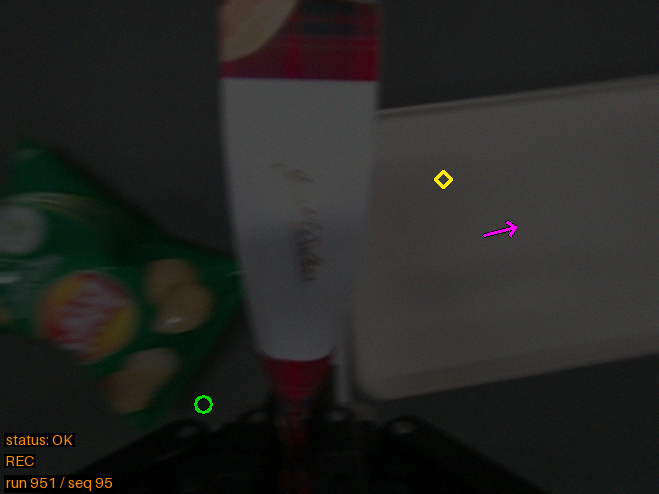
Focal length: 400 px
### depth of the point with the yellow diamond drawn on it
About 0.340 m.

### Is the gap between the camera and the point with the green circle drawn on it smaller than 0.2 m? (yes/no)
No.

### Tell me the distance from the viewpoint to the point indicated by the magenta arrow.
About 0.354 m.

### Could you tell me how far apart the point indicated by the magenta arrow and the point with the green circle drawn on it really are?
About 0.317 m.

